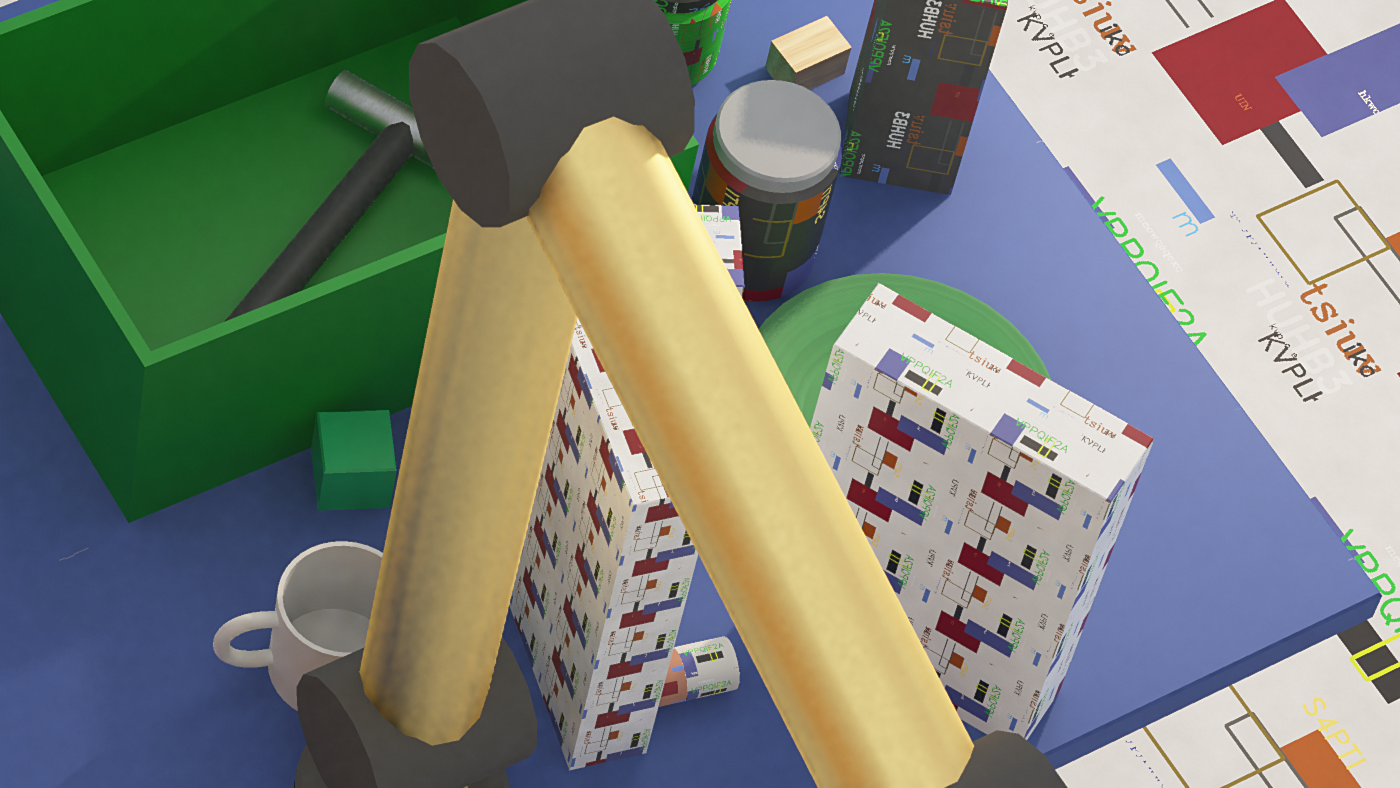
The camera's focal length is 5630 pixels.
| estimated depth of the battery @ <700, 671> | 11.1 ft |
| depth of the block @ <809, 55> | 12.0 ft |
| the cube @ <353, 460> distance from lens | 11.2 ft |
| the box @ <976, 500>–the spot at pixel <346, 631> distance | 1.3 ft |
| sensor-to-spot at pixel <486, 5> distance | 11.9 ft |
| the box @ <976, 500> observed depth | 10.7 ft |
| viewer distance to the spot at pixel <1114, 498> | 10.5 ft |
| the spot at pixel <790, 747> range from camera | 11.1 ft |
